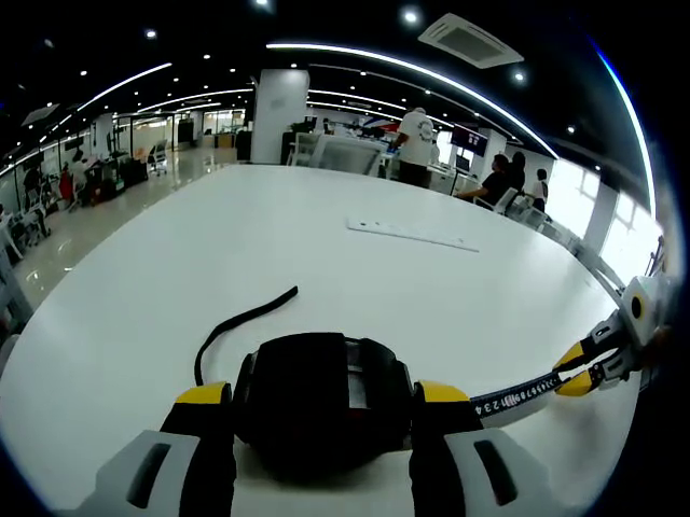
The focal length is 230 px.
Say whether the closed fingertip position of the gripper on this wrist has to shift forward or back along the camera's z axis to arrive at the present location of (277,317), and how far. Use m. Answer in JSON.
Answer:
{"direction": "forward", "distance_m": 0.087}

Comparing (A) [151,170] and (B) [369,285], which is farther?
(A) [151,170]

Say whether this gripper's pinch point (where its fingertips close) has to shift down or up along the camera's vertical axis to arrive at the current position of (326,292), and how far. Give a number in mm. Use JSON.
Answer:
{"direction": "up", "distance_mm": 38}

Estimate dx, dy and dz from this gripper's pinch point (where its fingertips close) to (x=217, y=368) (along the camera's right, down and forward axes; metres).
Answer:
(-0.092, 0.014, 0.031)

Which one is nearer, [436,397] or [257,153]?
[436,397]

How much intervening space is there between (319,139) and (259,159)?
4769 mm

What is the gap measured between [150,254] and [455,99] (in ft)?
20.92

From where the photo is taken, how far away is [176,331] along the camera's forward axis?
0.16 metres

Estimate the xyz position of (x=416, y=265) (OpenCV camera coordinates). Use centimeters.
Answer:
(12.1, -1.1, 32.2)

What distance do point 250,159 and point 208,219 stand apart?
214.11 inches

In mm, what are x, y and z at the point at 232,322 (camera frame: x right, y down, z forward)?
(-88, 43, 182)

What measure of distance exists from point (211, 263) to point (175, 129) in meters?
6.88

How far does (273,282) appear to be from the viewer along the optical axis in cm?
24.1

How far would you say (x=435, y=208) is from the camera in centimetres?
64.3

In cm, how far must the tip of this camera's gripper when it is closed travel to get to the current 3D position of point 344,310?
11.0

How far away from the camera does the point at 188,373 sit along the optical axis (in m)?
0.14

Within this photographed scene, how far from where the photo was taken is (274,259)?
278 millimetres

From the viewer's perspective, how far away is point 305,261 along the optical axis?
0.936ft

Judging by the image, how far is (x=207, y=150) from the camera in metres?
4.83

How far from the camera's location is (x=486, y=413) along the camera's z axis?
13.2 cm

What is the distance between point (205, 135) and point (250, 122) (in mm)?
1456

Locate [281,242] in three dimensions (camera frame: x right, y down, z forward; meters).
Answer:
(-0.073, -0.042, 0.314)

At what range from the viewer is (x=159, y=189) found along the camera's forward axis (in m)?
2.79

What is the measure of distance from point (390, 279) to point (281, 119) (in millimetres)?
5639

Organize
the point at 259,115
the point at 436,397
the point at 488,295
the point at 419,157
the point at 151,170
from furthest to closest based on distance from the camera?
1. the point at 259,115
2. the point at 151,170
3. the point at 419,157
4. the point at 488,295
5. the point at 436,397

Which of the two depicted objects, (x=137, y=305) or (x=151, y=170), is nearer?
(x=137, y=305)

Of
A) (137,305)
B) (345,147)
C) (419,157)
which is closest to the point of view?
(137,305)
